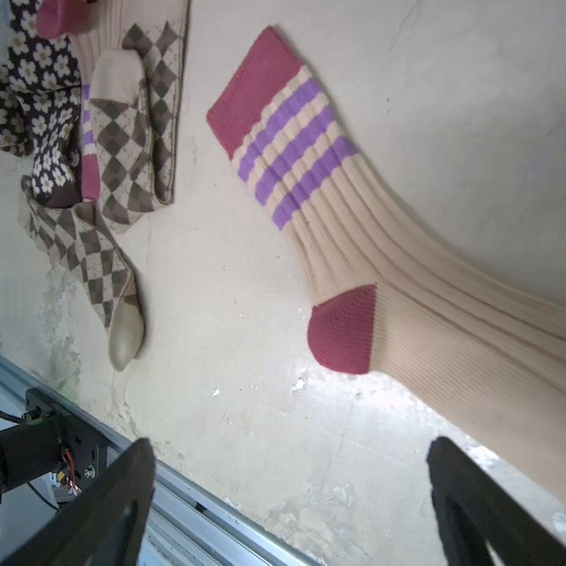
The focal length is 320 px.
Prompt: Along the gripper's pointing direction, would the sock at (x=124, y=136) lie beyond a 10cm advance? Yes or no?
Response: Yes.

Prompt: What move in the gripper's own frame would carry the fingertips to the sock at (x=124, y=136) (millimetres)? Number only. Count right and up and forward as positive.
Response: (-148, 68, 238)

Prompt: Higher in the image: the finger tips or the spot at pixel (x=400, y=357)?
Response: The spot at pixel (x=400, y=357).

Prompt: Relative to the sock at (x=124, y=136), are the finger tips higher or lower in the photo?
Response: Lower.

